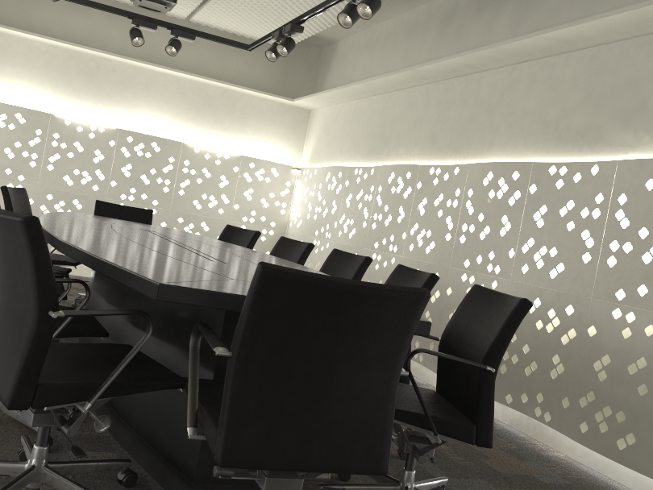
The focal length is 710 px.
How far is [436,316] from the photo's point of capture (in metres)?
4.50

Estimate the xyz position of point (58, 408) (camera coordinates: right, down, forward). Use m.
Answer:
(-0.70, 0.43, 1.84)

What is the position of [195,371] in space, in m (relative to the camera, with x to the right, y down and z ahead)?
(-0.32, 0.31, 1.73)

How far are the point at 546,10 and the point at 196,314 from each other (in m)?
3.01

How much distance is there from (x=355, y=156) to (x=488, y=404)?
425cm

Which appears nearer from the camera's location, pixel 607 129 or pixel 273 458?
pixel 273 458

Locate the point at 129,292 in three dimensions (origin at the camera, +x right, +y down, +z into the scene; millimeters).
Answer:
(-716, 174, 2573)

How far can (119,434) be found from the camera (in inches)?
95.3

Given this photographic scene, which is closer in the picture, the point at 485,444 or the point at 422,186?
the point at 485,444

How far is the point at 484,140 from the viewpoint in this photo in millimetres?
4466

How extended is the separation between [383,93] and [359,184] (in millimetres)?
762

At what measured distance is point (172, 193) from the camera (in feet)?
22.0

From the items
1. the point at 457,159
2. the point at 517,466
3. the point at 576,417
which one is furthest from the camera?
the point at 457,159

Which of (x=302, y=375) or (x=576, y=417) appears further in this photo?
(x=576, y=417)

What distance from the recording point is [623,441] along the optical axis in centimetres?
316

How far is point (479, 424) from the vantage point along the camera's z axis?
208 centimetres

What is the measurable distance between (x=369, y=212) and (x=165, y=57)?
2650 millimetres

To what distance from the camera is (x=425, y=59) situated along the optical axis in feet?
17.4

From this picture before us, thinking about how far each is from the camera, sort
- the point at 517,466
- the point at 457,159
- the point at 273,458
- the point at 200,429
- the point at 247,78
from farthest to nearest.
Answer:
the point at 247,78
the point at 457,159
the point at 517,466
the point at 200,429
the point at 273,458

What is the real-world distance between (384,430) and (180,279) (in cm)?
62

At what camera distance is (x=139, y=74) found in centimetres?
661

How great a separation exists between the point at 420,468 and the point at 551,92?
88.4 inches

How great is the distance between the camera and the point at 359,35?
21.2 feet
